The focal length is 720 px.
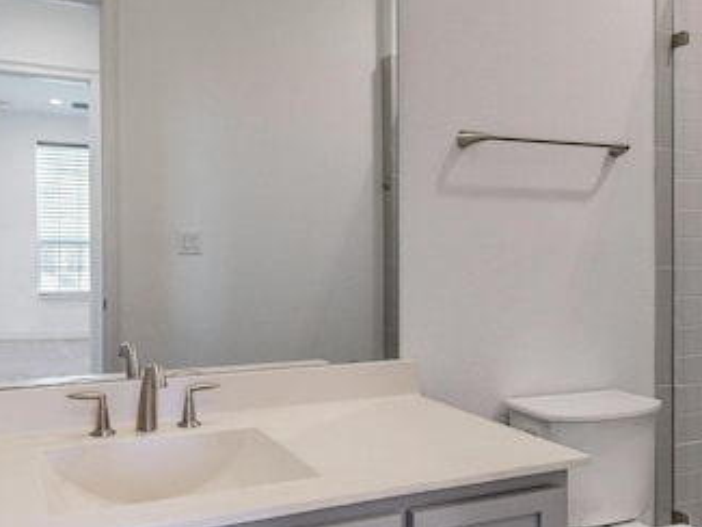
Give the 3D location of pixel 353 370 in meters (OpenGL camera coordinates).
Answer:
(0.01, -0.26, -1.75)

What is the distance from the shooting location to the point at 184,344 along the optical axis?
161 centimetres

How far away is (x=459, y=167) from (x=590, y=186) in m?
0.46

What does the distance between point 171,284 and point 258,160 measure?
35 cm

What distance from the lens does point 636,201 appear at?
7.12ft

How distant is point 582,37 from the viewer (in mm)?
2053

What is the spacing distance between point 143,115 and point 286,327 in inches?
22.7

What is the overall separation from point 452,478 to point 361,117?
934 millimetres

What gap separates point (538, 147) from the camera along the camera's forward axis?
199cm

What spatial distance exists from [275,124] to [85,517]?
100 cm

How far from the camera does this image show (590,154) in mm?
2078

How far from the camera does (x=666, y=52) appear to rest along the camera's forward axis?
2.20 m

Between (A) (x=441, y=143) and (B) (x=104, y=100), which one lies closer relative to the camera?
(B) (x=104, y=100)

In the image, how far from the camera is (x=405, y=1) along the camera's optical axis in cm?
180

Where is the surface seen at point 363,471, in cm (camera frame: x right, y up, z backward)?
(2, -35, -121)

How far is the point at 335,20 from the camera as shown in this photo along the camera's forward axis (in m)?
1.74

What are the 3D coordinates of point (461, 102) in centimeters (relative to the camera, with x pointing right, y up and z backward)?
(29, 42, -187)

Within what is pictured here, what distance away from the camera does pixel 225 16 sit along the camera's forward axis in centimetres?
163

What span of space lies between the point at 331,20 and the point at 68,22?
1.96ft

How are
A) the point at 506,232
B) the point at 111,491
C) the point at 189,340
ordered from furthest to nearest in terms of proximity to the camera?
the point at 506,232 → the point at 189,340 → the point at 111,491

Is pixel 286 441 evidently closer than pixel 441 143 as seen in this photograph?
Yes

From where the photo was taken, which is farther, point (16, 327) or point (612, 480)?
point (612, 480)

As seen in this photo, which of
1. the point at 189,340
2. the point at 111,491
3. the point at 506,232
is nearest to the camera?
the point at 111,491
